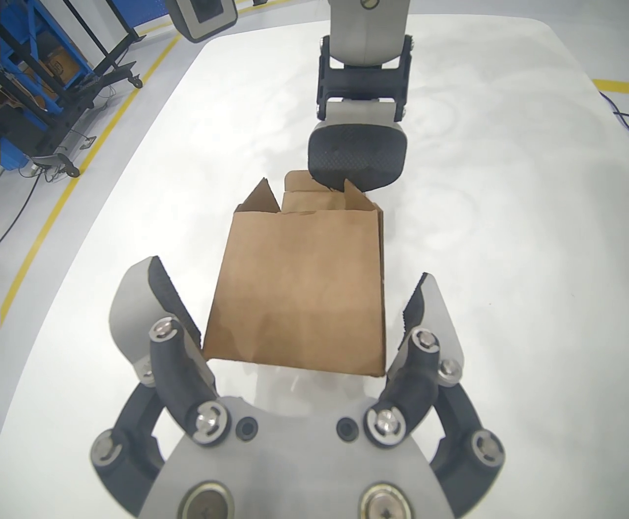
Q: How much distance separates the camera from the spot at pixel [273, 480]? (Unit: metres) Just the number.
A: 0.050
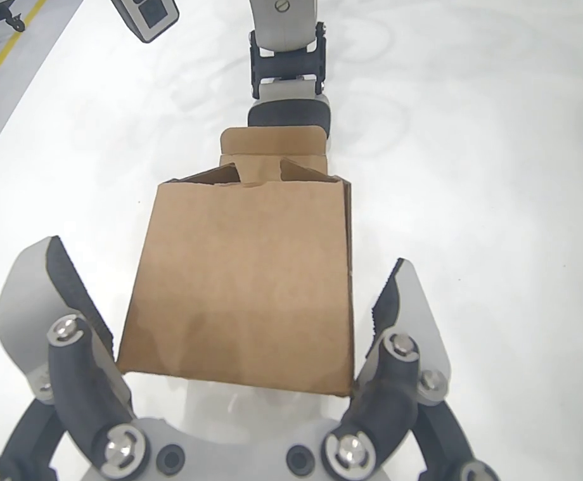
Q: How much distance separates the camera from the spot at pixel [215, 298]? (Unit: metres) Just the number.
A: 0.102
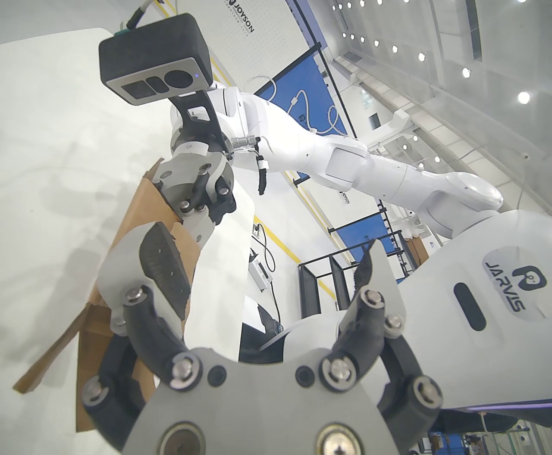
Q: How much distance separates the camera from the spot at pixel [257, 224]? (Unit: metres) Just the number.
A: 1.986
